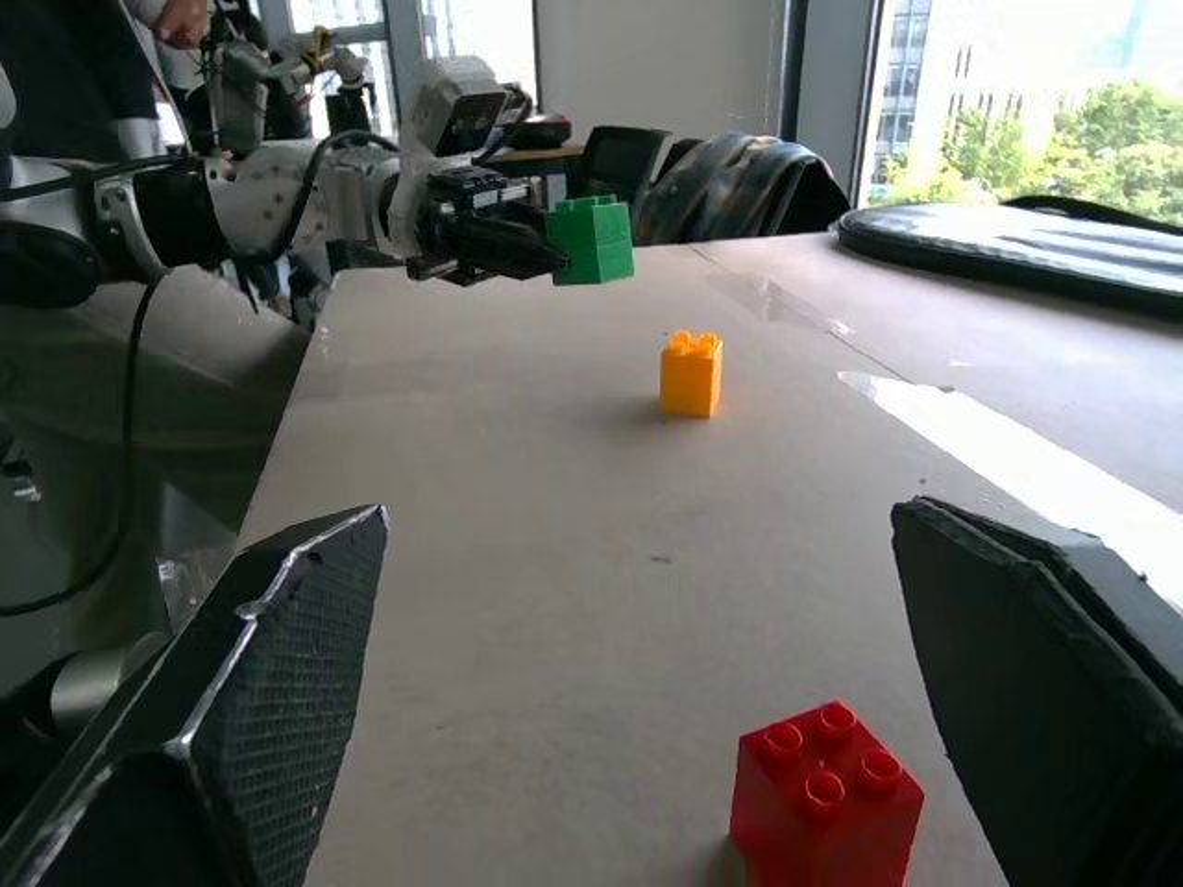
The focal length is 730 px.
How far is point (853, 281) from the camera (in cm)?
65.6
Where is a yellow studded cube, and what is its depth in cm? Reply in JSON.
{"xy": [692, 372], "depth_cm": 40.9}
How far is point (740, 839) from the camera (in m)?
0.186
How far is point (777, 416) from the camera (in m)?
0.412
